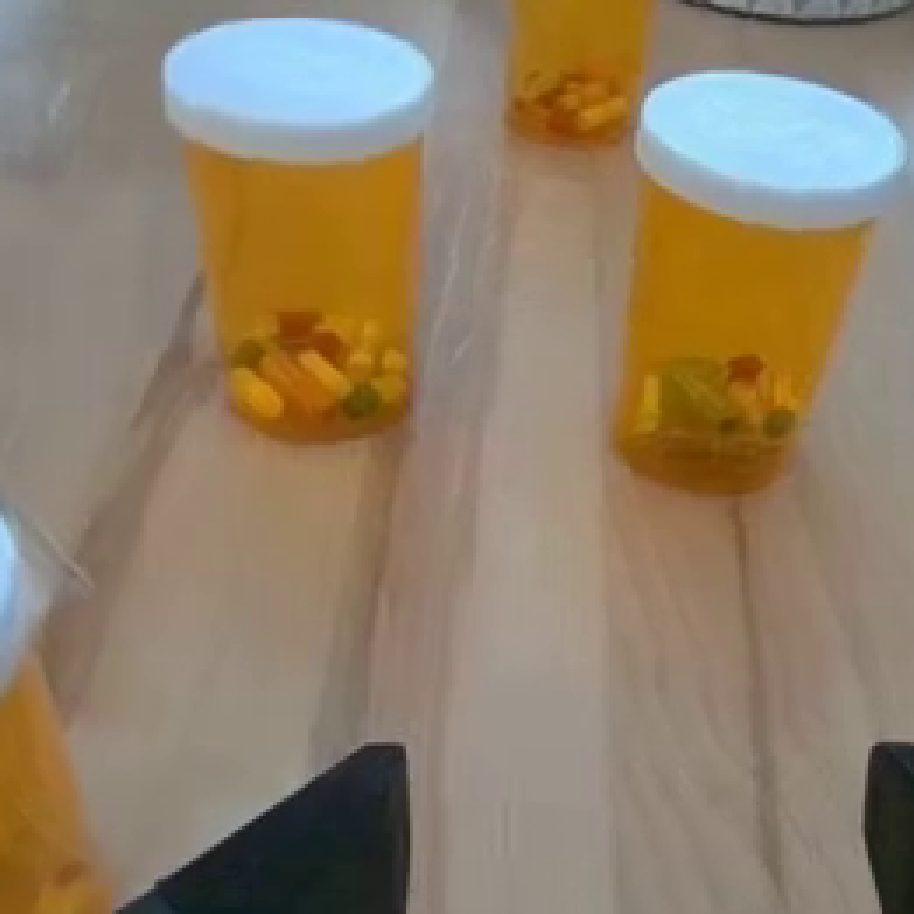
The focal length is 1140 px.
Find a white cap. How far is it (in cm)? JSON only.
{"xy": [295, 89], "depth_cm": 18.3}
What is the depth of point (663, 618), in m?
0.199
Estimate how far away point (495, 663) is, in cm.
18.8
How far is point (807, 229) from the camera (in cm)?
18.0
